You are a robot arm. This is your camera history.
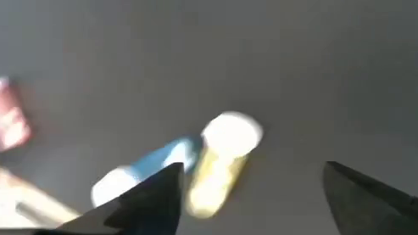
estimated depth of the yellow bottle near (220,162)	155 mm.
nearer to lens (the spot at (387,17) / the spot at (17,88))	The spot at (387,17).
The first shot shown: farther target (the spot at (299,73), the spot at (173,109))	The spot at (173,109).
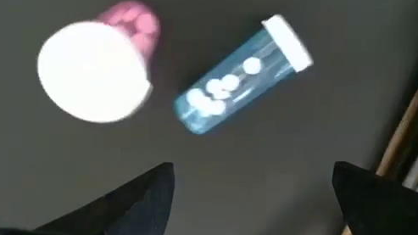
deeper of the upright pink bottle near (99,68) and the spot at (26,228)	The spot at (26,228).
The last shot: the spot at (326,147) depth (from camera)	172 mm.
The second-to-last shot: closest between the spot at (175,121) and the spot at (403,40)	The spot at (403,40).
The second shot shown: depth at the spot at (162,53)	137 mm.
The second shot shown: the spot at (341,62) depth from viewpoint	143 mm.
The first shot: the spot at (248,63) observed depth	152 mm.
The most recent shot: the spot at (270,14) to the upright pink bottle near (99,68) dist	86 mm.
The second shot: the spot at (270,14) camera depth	130 mm.
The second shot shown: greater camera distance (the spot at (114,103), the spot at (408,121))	The spot at (408,121).
